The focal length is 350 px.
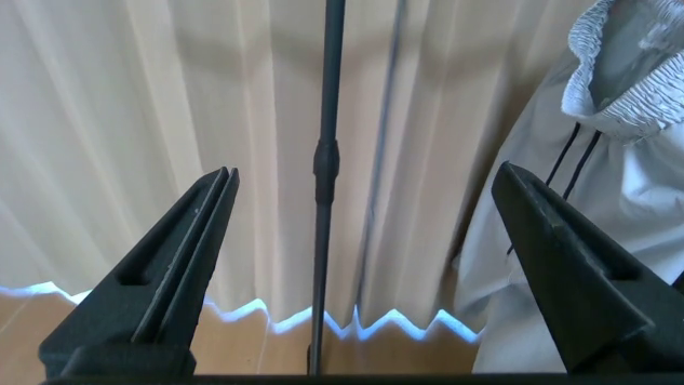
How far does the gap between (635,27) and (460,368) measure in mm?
1007

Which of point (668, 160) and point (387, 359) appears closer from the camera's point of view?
point (668, 160)

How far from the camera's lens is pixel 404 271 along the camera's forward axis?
1.028 m

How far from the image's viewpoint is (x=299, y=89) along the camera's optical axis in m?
0.651

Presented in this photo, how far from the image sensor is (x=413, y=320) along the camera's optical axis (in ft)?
3.775

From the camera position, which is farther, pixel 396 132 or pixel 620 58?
pixel 396 132

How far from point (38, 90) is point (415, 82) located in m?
0.728

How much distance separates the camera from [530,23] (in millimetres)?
558

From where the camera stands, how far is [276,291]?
1.065 meters

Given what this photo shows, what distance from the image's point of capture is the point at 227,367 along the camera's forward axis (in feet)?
3.446

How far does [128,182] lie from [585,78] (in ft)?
3.008

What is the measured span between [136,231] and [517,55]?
1.003 meters

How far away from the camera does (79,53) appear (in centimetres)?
62.3

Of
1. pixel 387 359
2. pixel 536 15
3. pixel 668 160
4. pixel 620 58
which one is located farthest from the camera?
pixel 387 359

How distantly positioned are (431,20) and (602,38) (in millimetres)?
248

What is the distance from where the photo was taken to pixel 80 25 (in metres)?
0.590

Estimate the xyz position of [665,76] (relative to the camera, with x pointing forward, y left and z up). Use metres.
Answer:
(0.271, -0.251, 0.090)

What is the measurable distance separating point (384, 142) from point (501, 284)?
34.7 centimetres

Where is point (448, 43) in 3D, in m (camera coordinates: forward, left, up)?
(0.596, -0.183, 0.254)

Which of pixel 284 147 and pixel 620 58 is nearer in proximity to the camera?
pixel 620 58

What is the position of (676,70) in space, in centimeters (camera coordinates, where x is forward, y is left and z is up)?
(26.6, -25.5, 9.3)

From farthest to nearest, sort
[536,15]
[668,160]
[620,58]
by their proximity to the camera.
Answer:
[536,15] > [620,58] > [668,160]

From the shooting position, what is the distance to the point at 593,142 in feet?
1.249
